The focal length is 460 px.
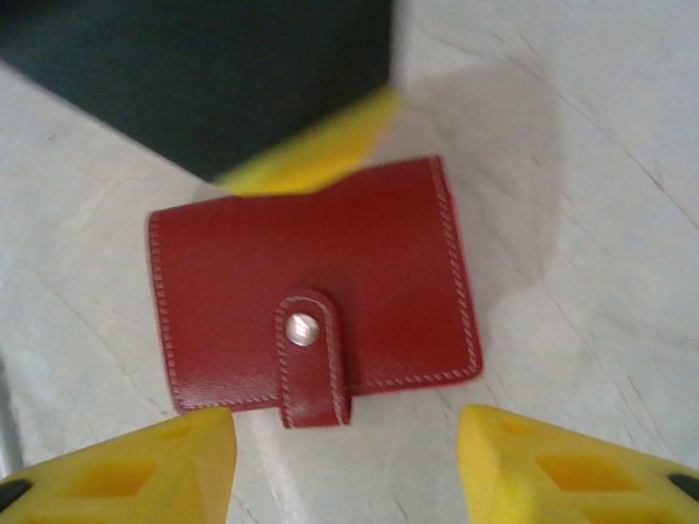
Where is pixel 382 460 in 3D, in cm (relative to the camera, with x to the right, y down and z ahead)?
(1.1, 6.7, 15.6)

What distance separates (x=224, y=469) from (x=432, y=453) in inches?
3.49

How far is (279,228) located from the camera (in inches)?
6.02

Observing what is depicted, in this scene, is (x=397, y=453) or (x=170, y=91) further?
(x=397, y=453)

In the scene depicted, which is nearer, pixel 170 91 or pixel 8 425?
pixel 170 91

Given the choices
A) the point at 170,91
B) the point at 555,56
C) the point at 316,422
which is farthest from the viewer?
the point at 555,56

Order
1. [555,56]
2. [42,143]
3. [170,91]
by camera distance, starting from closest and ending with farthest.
1. [170,91]
2. [555,56]
3. [42,143]

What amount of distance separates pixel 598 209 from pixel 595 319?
37 mm

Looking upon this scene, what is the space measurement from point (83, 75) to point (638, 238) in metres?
0.161

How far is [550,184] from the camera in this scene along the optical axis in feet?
0.521

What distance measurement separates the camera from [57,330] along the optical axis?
182 millimetres

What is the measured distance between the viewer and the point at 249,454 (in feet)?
0.537

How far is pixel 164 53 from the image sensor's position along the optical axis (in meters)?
0.062

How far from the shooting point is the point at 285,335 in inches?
5.70

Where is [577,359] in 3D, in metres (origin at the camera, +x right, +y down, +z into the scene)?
(0.074, 0.032, 0.151)

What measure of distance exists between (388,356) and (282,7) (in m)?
0.106

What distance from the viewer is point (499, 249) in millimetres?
159

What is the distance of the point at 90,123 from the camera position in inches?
7.58

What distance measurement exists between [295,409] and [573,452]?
0.297 feet

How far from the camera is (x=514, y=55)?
0.547ft

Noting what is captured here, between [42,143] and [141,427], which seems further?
[42,143]

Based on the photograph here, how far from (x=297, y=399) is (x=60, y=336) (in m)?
0.109

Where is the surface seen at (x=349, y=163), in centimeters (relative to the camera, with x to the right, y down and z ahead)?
(0.0, -1.8, 8.4)
